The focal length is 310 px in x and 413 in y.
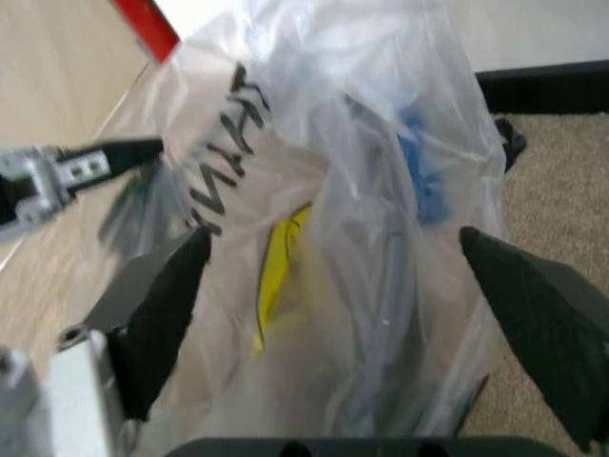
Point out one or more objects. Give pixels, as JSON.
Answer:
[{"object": "garbage bag", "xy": [343, 238]}]

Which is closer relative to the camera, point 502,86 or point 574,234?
point 574,234

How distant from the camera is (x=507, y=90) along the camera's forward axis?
39.3 centimetres

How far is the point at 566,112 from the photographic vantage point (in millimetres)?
367

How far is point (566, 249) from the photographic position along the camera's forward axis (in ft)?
1.03

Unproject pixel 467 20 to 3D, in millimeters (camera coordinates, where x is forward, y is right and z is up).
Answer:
(370, 200, 190)

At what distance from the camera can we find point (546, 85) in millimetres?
362

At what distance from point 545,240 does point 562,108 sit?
0.13 metres

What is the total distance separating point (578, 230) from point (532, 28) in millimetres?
171

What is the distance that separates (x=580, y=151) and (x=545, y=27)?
0.11m

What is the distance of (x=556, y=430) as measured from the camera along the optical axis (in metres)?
0.26

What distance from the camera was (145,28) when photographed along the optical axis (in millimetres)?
792

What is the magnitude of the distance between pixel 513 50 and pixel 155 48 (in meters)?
0.81

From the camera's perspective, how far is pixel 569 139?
35.6 cm

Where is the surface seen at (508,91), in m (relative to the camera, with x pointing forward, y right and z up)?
(0.393, 0.265, 0.133)

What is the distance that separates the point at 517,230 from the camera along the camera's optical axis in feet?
1.15
